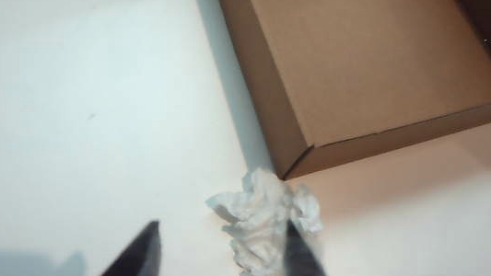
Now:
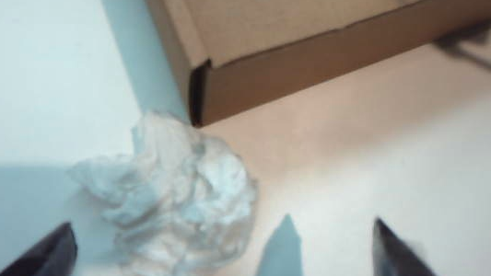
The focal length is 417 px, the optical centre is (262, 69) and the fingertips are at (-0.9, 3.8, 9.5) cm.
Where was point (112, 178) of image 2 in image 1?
[239, 204]
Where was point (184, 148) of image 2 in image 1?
[280, 191]
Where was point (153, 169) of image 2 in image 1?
[262, 201]
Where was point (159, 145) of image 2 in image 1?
[265, 188]
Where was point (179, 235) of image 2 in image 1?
[274, 243]
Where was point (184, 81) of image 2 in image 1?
[288, 151]
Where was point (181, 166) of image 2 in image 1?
[280, 201]
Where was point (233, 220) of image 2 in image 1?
[315, 230]
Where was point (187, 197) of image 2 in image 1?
[284, 218]
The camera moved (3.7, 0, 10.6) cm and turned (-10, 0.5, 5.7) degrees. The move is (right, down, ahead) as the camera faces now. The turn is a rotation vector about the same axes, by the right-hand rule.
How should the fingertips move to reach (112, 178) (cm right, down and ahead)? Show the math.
In image 1: (239, 204)
Lens distortion: small
Without the rotation = (239, 204) rotated by (10, -0.5, -5.7) degrees = (246, 129)
Shift in x = 246 − 112 = 134 px
Pixels from centre = 246 − 262 = -16 px
Depth = (focal length × move right − pixels from centre × move ahead) ÷ shift = (417 × 3.7 − (-16) × 10.6) ÷ 134 = (1542.9 − (-169.6)) ÷ 134 = 1712.5 ÷ 134 = 12.8 cm
Right of the camera = (x − centre x) × depth ÷ focal length = (112 − 262) × 12.8 ÷ 417 = -4.6 cm
Down from the camera = (y − centre y) × depth ÷ focal length = (178 − 69) × 12.8 ÷ 417 = 3.3 cm
Offset = (right, down, depth) − fingertips = (-4.6, 3.3, 12.8) − (-0.9, 3.8, 9.5) = (-3.7, -0.5, 3.3) cm
Between the fingers? no
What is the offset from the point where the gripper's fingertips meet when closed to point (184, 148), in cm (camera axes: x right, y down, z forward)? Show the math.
In image 1: (280, 191)
Lens distortion: small
Without the rotation = (280, 191) rotated by (10, -0.5, -5.7) degrees = (284, 113)
Shift in x = 284 − 184 = 100 px
Pixels from centre = 284 − 262 = 22 px
Depth = (focal length × move right − pixels from centre × move ahead) ÷ shift = (417 × 3.7 − 22 × 10.6) ÷ 100 = (1542.9 − 233.2) ÷ 100 = 1309.7 ÷ 100 = 13.1 cm
Right of the camera = (x − centre x) × depth ÷ focal length = (184 − 262) × 13.1 ÷ 417 = -2.5 cm
Down from the camera = (y − centre y) × depth ÷ focal length = (148 − 69) × 13.1 ÷ 417 = 2.5 cm
Offset = (right, down, depth) − fingertips = (-2.5, 2.5, 13.1) − (-0.9, 3.8, 9.5) = (-1.6, -1.3, 3.6) cm
Between the fingers? no
